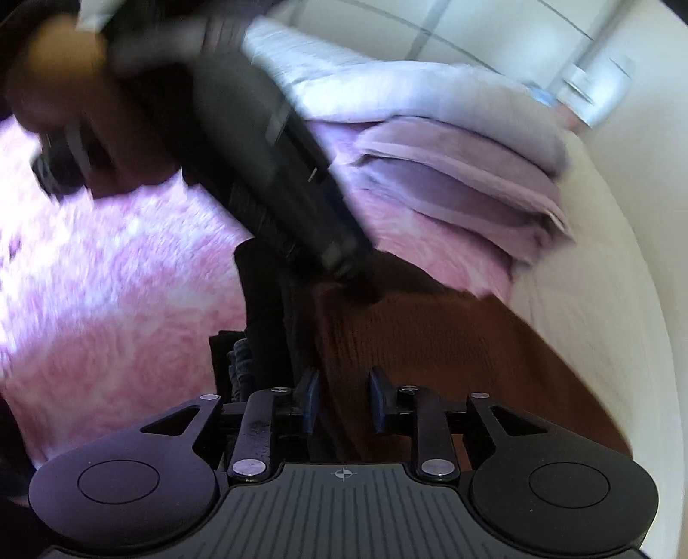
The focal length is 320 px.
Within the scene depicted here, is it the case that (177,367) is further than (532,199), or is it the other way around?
(532,199)

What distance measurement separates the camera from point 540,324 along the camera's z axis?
0.509 metres

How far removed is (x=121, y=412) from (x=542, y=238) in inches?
29.66

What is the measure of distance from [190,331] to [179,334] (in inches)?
0.53

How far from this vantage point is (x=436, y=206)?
2.076 feet

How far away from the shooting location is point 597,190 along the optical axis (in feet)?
1.777

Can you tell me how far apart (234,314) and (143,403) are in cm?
15.0

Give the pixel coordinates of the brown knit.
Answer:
[430, 344]

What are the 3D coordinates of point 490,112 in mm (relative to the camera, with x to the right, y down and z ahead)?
(290, -381, 526)

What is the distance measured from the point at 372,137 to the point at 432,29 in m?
1.429

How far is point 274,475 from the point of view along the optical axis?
56 millimetres

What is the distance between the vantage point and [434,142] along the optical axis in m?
0.567

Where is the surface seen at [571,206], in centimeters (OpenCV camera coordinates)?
(49.0, -20.6, 56.0)

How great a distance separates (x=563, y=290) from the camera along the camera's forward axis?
497mm

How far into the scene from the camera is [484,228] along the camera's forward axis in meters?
0.628

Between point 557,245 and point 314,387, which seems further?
point 557,245

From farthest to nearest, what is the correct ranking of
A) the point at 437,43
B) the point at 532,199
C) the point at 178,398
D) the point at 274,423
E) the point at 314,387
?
the point at 437,43, the point at 532,199, the point at 178,398, the point at 314,387, the point at 274,423

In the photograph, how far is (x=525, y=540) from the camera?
0.115 ft
